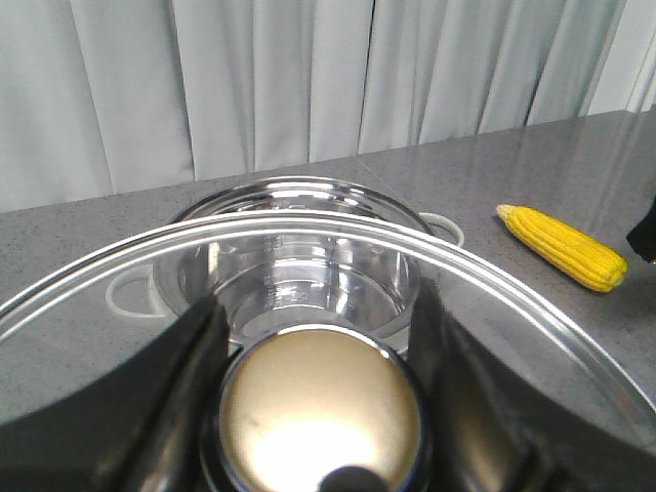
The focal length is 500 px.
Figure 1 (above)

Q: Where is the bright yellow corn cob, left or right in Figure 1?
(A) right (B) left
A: (A)
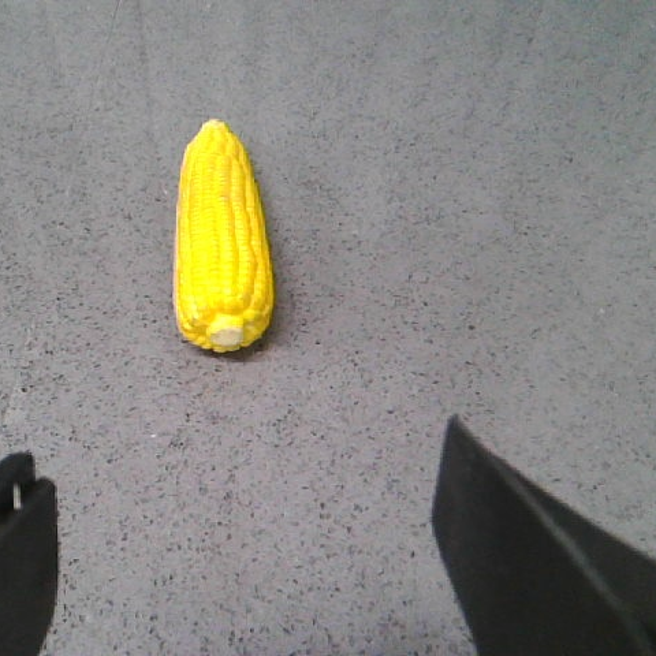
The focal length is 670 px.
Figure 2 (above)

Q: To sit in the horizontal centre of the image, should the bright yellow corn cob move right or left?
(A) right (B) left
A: (A)
